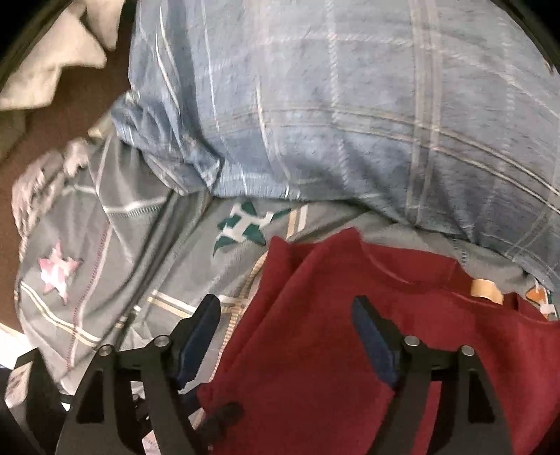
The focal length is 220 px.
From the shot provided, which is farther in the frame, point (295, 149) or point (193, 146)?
point (193, 146)

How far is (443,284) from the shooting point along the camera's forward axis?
0.148 meters

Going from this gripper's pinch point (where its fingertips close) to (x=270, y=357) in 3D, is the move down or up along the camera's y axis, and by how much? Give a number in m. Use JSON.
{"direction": "down", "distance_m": 0.039}

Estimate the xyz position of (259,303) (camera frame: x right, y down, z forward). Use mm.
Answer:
(-17, 46, 148)

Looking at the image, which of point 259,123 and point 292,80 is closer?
point 292,80

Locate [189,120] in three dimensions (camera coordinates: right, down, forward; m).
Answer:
(-0.125, -0.157, 0.234)

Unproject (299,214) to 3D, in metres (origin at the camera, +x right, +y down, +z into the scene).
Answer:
(0.016, -0.027, 0.227)

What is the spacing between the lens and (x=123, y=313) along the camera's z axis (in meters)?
0.208

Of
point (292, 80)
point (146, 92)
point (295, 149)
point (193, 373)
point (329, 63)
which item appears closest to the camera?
point (193, 373)

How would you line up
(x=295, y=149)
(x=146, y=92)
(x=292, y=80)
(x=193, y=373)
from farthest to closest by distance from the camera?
(x=146, y=92)
(x=295, y=149)
(x=292, y=80)
(x=193, y=373)

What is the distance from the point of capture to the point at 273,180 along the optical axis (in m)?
0.256

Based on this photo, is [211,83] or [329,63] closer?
[329,63]

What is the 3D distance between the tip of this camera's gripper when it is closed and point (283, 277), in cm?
3.2

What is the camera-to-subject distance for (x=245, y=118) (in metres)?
0.202

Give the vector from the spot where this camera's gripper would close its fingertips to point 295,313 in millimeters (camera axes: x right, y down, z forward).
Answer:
(6, 13, 11)

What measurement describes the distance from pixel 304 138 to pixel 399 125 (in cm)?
8.7

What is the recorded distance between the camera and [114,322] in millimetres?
198

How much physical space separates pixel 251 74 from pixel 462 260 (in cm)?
28.6

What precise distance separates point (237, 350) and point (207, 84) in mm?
275

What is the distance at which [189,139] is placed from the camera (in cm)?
24.0

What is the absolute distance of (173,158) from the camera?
0.842ft

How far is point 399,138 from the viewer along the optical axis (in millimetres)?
144

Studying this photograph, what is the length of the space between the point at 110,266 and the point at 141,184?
0.389ft

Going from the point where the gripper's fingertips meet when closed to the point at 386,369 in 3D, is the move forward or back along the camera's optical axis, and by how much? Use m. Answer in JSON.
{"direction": "back", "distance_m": 0.068}

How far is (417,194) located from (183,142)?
274mm

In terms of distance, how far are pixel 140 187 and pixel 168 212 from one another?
0.189ft

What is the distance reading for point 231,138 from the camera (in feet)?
0.757
